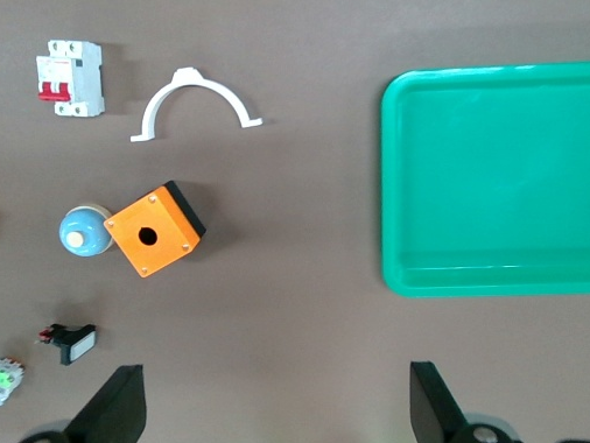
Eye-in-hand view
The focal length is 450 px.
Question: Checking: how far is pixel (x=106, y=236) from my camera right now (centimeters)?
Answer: approx. 55.2 cm

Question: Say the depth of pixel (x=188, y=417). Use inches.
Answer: approx. 26.1 in

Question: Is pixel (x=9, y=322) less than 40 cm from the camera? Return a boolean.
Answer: false

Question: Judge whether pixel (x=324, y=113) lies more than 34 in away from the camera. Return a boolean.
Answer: false

